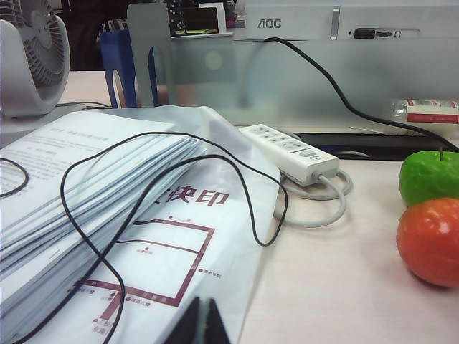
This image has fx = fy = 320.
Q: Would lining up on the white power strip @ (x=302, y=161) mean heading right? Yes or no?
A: Yes.
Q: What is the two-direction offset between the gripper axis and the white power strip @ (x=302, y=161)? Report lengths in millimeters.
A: 95 mm to the right, then 118 mm down.
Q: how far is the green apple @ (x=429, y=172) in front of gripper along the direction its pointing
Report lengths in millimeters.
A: 251 mm.
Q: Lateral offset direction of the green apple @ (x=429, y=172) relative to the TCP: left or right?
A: Right.
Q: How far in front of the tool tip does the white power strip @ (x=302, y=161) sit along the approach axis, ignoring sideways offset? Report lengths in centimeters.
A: 32.3 cm.
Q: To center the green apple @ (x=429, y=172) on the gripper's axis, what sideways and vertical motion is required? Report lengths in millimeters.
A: 219 mm to the right, then 94 mm down.
